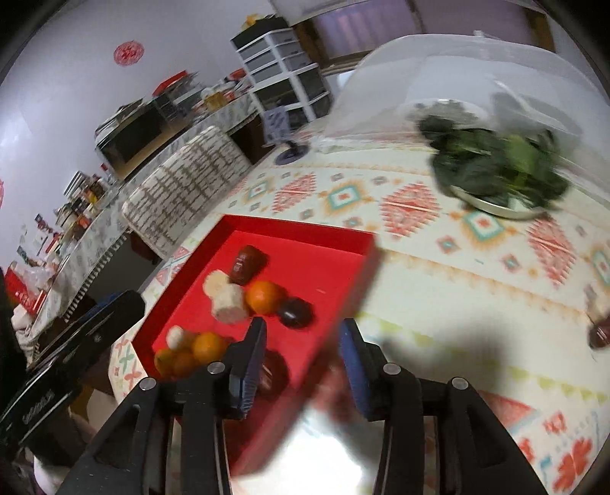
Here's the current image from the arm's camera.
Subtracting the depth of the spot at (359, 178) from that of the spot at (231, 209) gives 9.3 cm.
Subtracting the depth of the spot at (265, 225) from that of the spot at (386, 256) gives -6.6 cm.
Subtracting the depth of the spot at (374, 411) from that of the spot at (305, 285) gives 17.0 cm.
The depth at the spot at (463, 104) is 29.8 cm.
